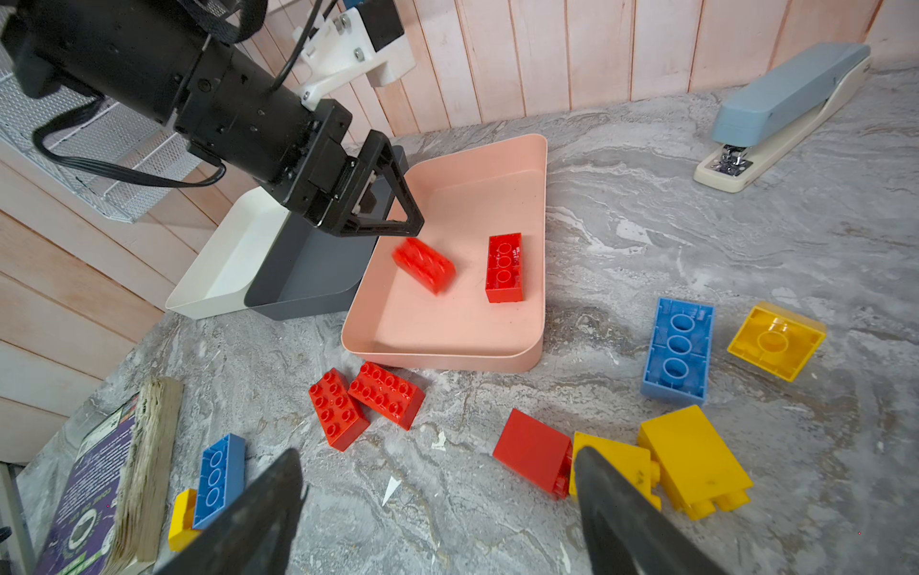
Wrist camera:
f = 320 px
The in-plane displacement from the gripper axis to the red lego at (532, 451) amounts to 6 centimeters to the right and 9 centimeters down.
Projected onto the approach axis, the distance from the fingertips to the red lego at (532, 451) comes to 7 centimeters.
